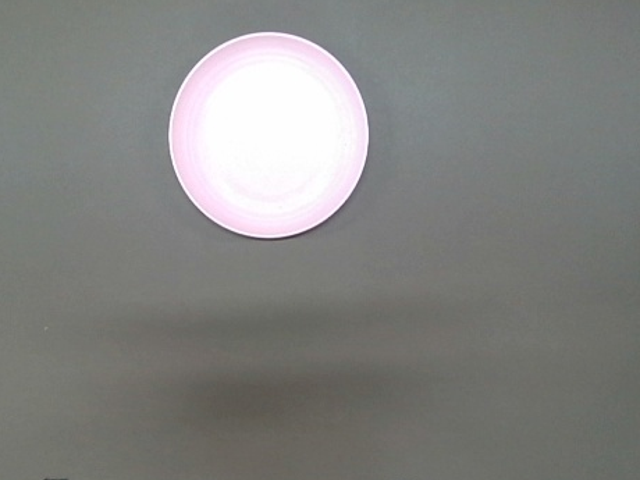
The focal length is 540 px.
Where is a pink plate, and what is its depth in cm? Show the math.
Position in the image: (269, 134)
Edges: (197, 63), (340, 206)
Size in pixels = √((340 − 197)² + (206 − 63)²) = 202 px
Real size ≈ 20.0 cm
Distance from the camera = focal length × real size ÷ size in pixels = 540 × 20.0 ÷ 202 = 53.5 cm
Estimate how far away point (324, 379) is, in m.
0.599
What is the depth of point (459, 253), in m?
0.569
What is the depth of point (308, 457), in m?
0.615
